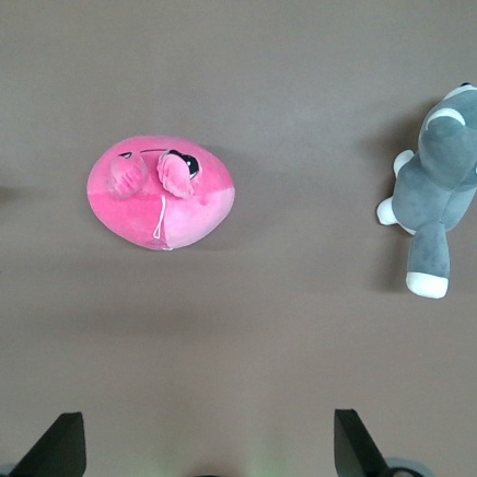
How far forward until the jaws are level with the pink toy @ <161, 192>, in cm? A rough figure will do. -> 34cm
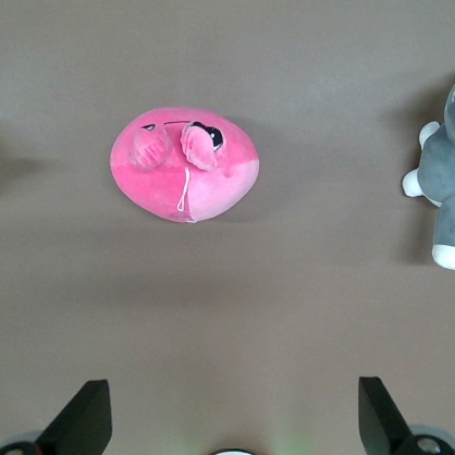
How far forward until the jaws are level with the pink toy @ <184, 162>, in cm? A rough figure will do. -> 33cm
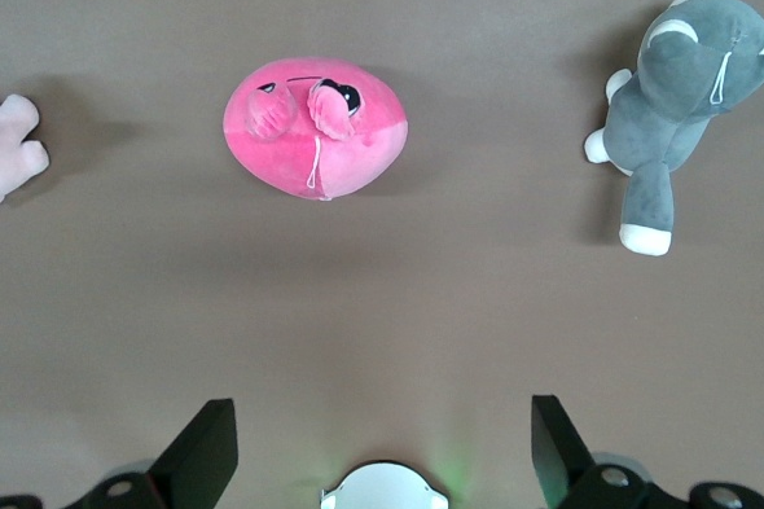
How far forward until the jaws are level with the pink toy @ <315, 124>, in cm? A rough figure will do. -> 29cm
